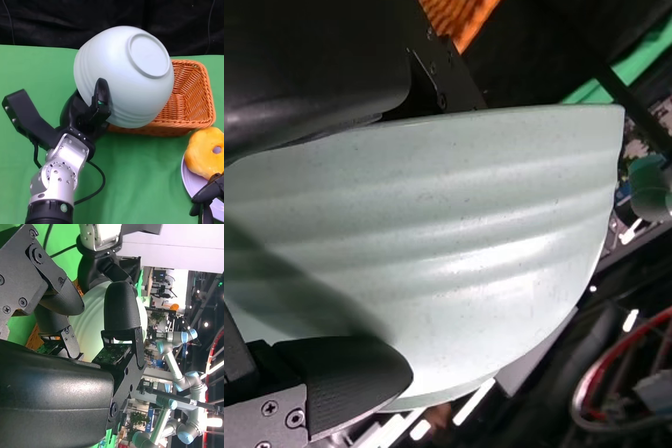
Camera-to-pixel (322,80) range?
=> 2.3 inches
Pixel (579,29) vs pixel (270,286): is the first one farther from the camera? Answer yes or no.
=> yes
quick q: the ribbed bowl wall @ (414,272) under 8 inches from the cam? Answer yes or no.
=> yes
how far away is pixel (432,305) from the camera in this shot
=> 4.1 inches
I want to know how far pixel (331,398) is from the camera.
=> 3.3 inches
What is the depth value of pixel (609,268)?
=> 221.8 inches
